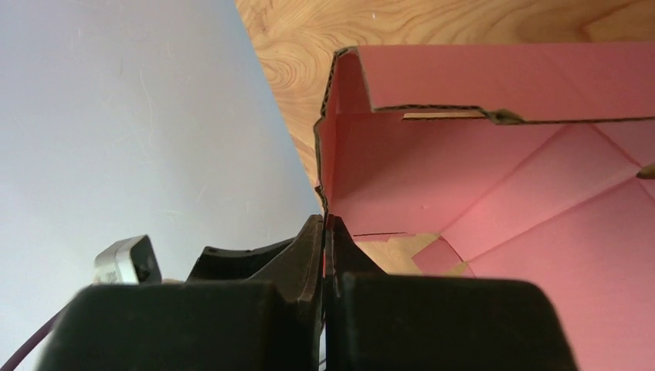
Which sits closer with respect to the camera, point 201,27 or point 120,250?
point 120,250

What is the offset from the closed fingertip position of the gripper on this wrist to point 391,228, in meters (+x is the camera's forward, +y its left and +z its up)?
(0.045, -0.046, -0.008)

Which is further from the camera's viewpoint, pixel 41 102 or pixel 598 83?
pixel 41 102

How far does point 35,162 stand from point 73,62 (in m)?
0.16

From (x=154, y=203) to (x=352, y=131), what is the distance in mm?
549

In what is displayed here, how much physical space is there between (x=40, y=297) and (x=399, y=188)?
0.67m

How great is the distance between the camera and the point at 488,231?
16.8 cm

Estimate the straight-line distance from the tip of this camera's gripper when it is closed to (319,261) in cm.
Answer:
5.8

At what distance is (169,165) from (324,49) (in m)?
0.40

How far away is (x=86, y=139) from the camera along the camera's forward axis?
1.645 ft

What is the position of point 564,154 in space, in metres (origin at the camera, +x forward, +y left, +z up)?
(0.110, -0.080, 0.010)

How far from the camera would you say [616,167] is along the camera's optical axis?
0.315ft

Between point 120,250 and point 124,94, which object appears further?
point 124,94

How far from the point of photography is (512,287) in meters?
0.03

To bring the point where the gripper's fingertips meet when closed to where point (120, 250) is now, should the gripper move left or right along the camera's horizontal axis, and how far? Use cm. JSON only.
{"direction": "left", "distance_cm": 13.6}

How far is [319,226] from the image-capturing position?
124 mm

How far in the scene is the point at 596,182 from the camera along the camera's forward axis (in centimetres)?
10.4

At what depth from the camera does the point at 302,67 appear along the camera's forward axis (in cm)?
33.3

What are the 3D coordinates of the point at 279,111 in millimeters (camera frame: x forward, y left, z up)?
(533, 71, 116)

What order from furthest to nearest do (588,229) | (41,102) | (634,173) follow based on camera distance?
(41,102)
(588,229)
(634,173)

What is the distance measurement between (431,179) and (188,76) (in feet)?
1.61

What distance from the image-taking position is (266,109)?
57.7cm

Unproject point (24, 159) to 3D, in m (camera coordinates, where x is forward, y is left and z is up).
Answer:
(0.482, 0.440, 0.035)

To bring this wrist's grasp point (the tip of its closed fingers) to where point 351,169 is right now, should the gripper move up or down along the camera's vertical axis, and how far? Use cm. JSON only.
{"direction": "up", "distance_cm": 2.3}

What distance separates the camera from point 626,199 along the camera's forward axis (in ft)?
0.32

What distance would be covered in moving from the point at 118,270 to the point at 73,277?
1.462 ft

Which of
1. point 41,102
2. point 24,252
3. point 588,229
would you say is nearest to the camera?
point 588,229
